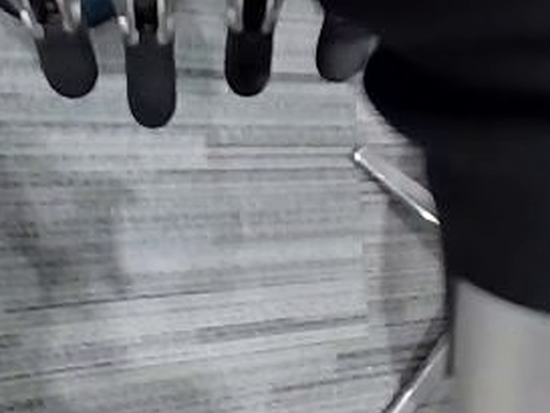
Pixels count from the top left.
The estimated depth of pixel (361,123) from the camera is 73.2 cm.
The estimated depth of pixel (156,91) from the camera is 16.8 cm.
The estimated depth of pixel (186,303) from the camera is 61.7 cm.
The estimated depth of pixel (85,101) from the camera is 58.0 cm.
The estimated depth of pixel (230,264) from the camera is 64.3 cm.
